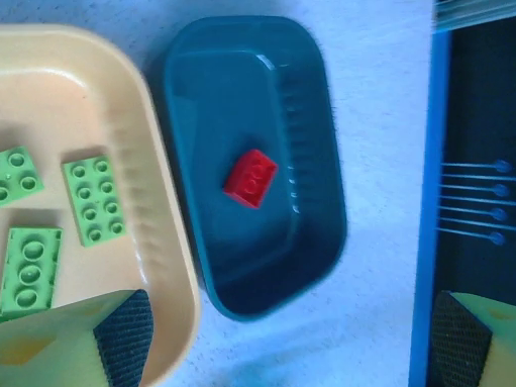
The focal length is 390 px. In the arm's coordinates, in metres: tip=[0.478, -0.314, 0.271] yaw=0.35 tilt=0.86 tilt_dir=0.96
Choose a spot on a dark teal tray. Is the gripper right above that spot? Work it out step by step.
Dark teal tray: at (236, 87)
Spot straight below the gripper: (49, 208)
Offset right in the picture ≈ 0.160 m
Offset up in the picture ≈ 0.105 m
Picture right, in the arm's axes = (cos(yaw), sin(yaw)) = (cos(0.35), sin(0.35)) = (0.939, 0.343)
Picture up, in the arm's axes = (-sin(yaw), cos(yaw)) = (-0.343, 0.939)
Move = offset right · picture right + offset up · picture up = 0.160 · (0.939, 0.343) + 0.105 · (-0.343, 0.939) = (0.114, 0.153) m
Target = tip + move = (0.478, -0.314) + (0.114, 0.153) = (0.592, -0.161) m
Length of the move = √(0.114² + 0.153²) = 0.191 m
Lined up (within 0.02 m)? 0.191 ≥ 0.02, so no
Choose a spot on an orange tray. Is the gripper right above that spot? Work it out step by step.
Orange tray: at (55, 97)
Spot straight below the gripper: (49, 208)
Offset right in the picture ≈ 0.004 m
Offset up in the picture ≈ 0.079 m
Picture right, in the arm's axes = (cos(yaw), sin(yaw)) = (cos(0.35), sin(0.35)) = (0.939, 0.343)
Picture up, in the arm's axes = (-sin(yaw), cos(yaw)) = (-0.343, 0.939)
Move = offset right · picture right + offset up · picture up = 0.004 · (0.939, 0.343) + 0.079 · (-0.343, 0.939) = (-0.023, 0.076) m
Target = tip + move = (0.478, -0.314) + (-0.023, 0.076) = (0.455, -0.238) m
Length of the move = √((-0.023)² + 0.076²) = 0.079 m
Lined up (within 0.02 m)? 0.079 ≥ 0.02, so no
